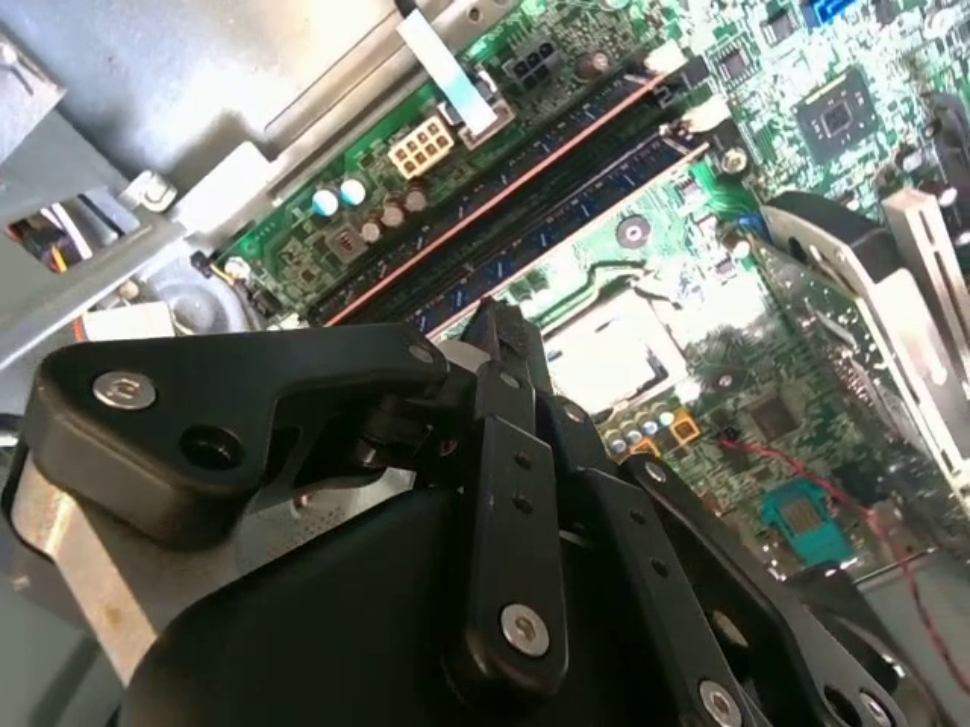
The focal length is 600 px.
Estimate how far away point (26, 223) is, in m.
0.19
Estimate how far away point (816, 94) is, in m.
0.19
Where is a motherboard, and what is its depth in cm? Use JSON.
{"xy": [600, 211], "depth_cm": 17.0}
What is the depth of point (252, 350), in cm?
8.7
